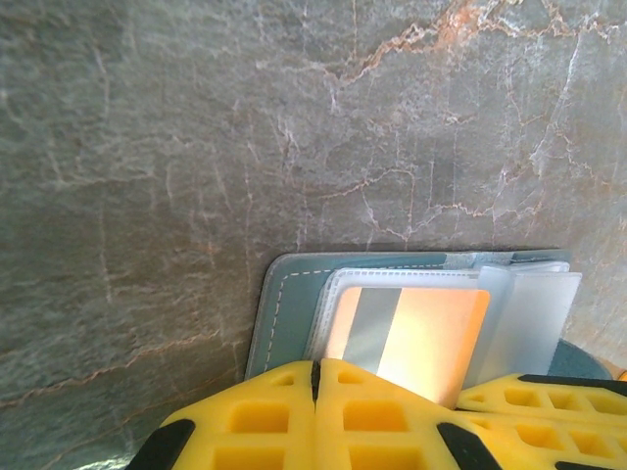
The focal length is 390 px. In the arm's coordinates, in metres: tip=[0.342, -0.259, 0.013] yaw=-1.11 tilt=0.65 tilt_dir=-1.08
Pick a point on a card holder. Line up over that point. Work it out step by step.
Card holder: pixel (295, 305)
Spot straight below the gripper: (303, 368)
Offset right in the image ≈ -0.003 m
Offset up in the image ≈ 0.023 m
Image right, in the arm's axes = (cos(yaw), sin(yaw)) = (cos(-1.11), sin(-1.11)) = (0.445, -0.896)
Image up, in the arm's axes = (-sin(yaw), cos(yaw)) = (0.896, 0.445)
Move = offset right * image right + offset up * image up = -0.003 * (0.445, -0.896) + 0.023 * (0.896, 0.445) = (0.019, 0.013) m
Goal = tip + move = (0.342, -0.259) + (0.019, 0.013) = (0.361, -0.246) m
Length of the move = sqrt(0.019^2 + 0.013^2) = 0.023 m
Already lined up (within 0.02 m)? 0.023 >= 0.02, so no
